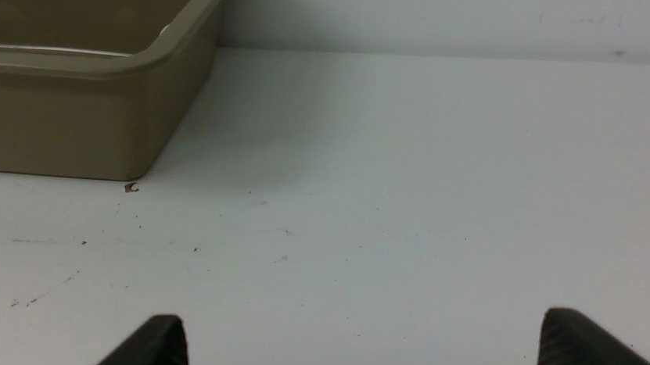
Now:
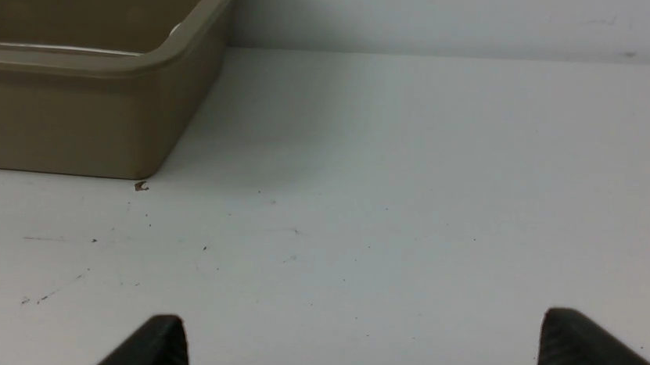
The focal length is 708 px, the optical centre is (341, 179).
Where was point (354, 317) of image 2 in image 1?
[346, 317]
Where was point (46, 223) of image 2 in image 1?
[36, 226]
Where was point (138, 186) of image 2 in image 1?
[128, 187]
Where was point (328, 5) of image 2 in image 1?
[319, 5]
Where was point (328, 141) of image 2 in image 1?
[319, 141]
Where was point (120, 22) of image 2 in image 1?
[109, 23]
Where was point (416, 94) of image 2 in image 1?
[407, 93]
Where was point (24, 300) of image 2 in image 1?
[14, 303]
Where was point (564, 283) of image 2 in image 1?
[555, 281]
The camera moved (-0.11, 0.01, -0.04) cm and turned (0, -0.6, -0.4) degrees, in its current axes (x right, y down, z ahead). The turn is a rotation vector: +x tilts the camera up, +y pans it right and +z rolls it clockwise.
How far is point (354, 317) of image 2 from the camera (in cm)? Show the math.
In image 1: (346, 317)
Lens distortion: small
With the camera's turn undone = (346, 317) rotated by (0, 0.6, 0.4) degrees = (352, 317)
Shift in x = 352 - 354 = -2 px, too small to triangulate
Estimated depth ≈ 34.1 cm
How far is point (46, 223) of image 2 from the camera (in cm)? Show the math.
In image 1: (36, 226)
Lens distortion: small
With the camera's turn undone = (36, 226) rotated by (0, 0.6, 0.4) degrees = (44, 224)
Shift in x = 44 - 46 = -2 px, too small to triangulate
Estimated depth ≈ 40.1 cm
